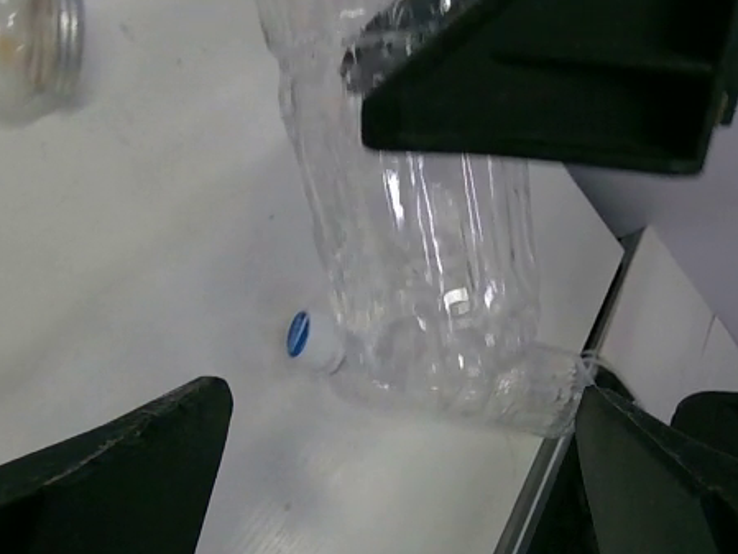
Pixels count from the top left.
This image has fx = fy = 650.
(1) what depth is pixel 715,429 at
Use a full sentence.
Solution: In camera coordinates, pixel 715,429 has a depth of 37.0 cm.
(2) what is distance of pixel 201,92 to the camera
Use a full sentence.
Solution: The depth of pixel 201,92 is 38.7 cm.
(3) What is the direct line distance between pixel 201,92 and pixel 608,250? Use a full sentence.
Solution: In the real scene, pixel 201,92 and pixel 608,250 are separated by 39.1 cm, point to point.
(4) Would you say pixel 608,250 or pixel 122,475 is farther from the camera? Use a full sentence.
Solution: Comparing how far pixel 608,250 and pixel 122,475 are from the camera, the farther is pixel 608,250.
(5) how far between pixel 122,475 and pixel 321,410
Use a full sentence.
Solution: The direct distance between pixel 122,475 and pixel 321,410 works out to 26.6 cm.
